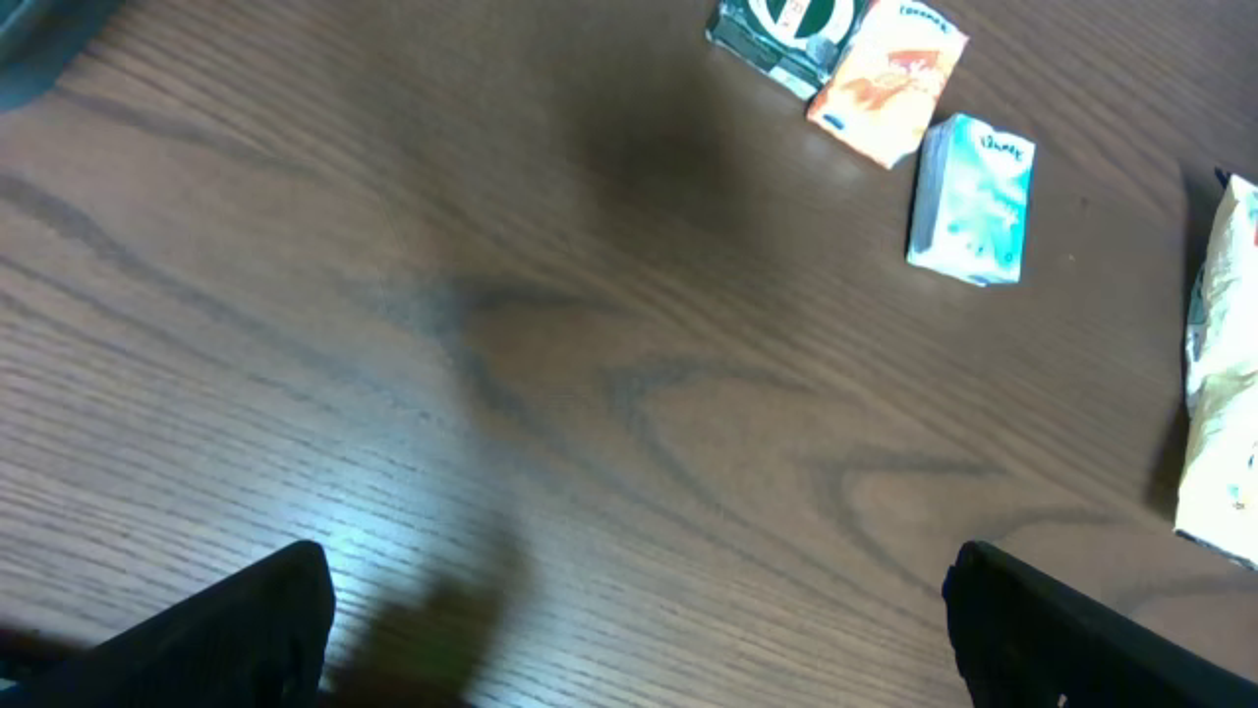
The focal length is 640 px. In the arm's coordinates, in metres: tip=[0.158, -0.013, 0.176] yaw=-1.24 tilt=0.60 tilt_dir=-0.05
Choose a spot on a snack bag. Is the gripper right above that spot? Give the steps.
Snack bag: pixel (875, 101)
Where the gripper would land: (523, 472)
Error right in the image ≈ 0.157 m
Error up in the image ≈ 0.174 m
Image right, in the arm's axes = (cos(yaw), sin(yaw)) = (cos(-1.24), sin(-1.24)) = (0.325, -0.946)
Image up, in the arm's axes = (-sin(yaw), cos(yaw)) = (0.946, 0.325)
Move = error right * image right + error up * image up = 0.157 * (0.325, -0.946) + 0.174 * (0.946, 0.325) = (0.216, -0.092) m
New position = tip + move = (0.158, -0.013) + (0.216, -0.092) = (0.374, -0.105) m
Distance to move = sqrt(0.216^2 + (-0.092)^2) = 0.235 m
Lined up (within 0.02 m)? 0.235 >= 0.02, so no
